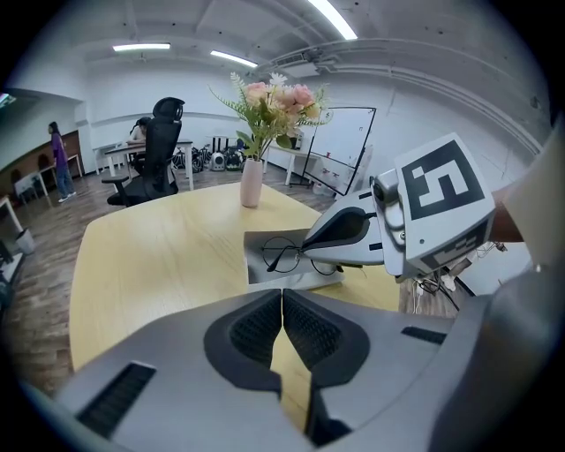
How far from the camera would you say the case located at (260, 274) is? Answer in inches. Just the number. 8
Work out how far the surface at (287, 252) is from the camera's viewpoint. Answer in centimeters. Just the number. 25
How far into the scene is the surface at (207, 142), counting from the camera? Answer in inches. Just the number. 146
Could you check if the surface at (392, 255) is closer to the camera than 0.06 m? No.
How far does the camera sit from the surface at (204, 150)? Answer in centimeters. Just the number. 317
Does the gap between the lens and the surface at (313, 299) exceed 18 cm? No.
